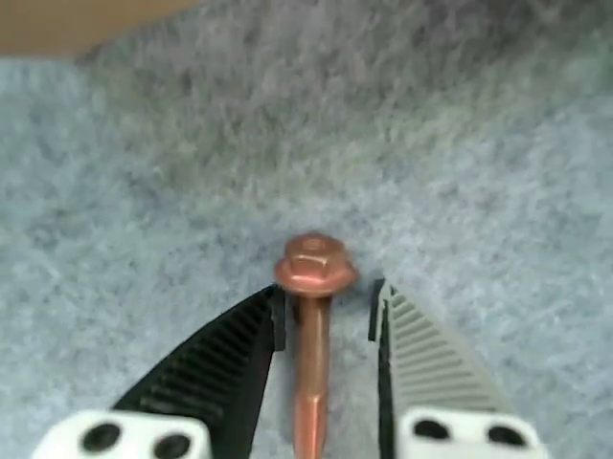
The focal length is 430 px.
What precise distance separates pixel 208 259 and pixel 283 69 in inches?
2.05

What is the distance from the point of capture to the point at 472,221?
0.360ft

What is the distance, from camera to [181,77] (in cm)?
10.1

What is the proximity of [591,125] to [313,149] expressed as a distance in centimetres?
6.4

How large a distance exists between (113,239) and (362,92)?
0.074 meters

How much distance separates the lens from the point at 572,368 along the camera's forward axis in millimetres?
123

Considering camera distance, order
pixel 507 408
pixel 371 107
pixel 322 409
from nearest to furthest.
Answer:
1. pixel 507 408
2. pixel 371 107
3. pixel 322 409

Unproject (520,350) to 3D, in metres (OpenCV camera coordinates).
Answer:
(0.060, 0.034, 0.122)

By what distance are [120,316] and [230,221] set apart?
0.142 ft

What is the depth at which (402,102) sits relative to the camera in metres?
0.101

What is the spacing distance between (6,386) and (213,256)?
0.080 m

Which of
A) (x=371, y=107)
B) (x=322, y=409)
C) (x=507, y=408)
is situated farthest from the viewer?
(x=322, y=409)

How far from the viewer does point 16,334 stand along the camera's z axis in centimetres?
12.5

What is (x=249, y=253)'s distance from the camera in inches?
4.51

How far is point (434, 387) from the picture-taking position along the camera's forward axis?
8.4 centimetres

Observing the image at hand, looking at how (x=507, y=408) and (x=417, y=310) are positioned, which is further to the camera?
(x=417, y=310)

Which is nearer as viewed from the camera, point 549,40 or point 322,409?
point 549,40

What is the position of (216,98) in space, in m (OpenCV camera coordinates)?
(-0.021, -0.031, 0.102)

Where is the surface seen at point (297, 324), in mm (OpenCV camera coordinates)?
(-2, 26, 118)

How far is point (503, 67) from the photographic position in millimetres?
97

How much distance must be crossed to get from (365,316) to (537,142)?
0.201 feet

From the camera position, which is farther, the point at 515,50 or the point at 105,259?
the point at 105,259

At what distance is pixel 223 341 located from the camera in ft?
0.325
